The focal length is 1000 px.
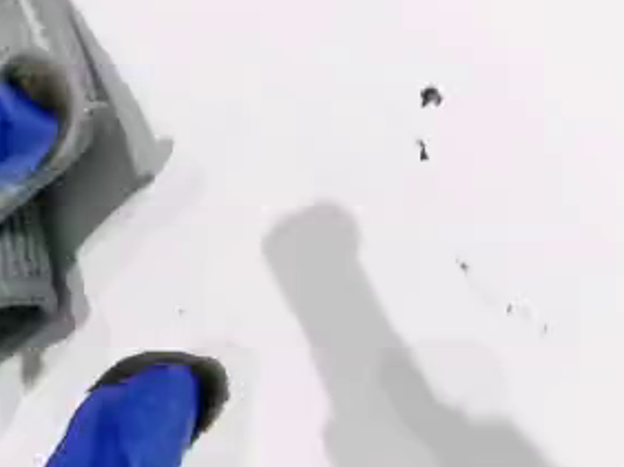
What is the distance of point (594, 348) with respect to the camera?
160 mm

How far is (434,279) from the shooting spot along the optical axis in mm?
175

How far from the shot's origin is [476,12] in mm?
175

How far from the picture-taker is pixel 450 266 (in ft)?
0.57

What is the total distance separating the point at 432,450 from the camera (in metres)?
0.17

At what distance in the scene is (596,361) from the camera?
0.524 feet

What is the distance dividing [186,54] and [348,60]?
0.04 metres

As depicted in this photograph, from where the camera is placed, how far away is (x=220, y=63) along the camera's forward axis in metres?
0.20

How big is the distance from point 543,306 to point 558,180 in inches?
0.81

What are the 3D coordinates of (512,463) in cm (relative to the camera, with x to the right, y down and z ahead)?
(3.3, 3.8, 16.6)

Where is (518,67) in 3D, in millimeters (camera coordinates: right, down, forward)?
(34, -28, 170)

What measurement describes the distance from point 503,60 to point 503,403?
58 millimetres

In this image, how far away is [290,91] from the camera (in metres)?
0.19

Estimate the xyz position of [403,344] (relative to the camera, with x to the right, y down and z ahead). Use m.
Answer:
(0.016, 0.020, 0.177)

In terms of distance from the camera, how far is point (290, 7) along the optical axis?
0.629ft

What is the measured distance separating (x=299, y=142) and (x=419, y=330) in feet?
0.14
